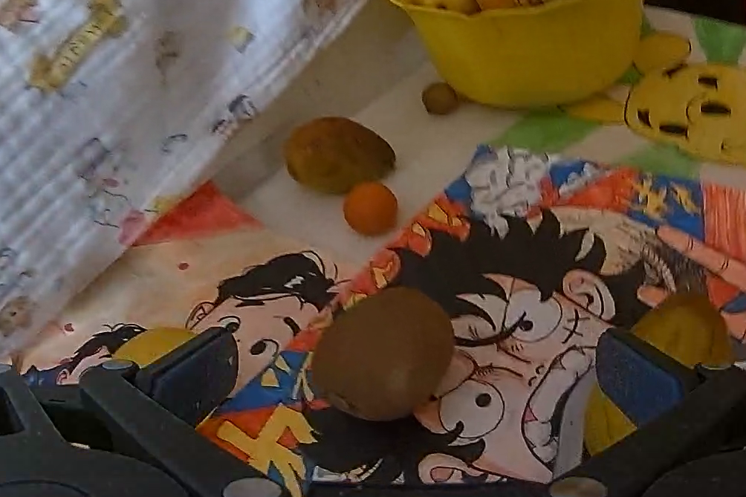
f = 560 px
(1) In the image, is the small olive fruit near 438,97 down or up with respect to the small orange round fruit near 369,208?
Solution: up
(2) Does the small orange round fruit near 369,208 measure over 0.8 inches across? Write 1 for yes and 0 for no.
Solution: 1
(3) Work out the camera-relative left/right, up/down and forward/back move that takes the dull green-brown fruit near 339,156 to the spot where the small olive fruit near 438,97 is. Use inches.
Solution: right 2.6, then up 2.0, then forward 2.9
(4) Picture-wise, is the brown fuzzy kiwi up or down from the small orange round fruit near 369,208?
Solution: down
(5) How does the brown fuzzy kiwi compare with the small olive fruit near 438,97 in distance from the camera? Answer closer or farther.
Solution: closer
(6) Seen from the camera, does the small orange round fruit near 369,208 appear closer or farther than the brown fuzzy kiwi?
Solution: farther
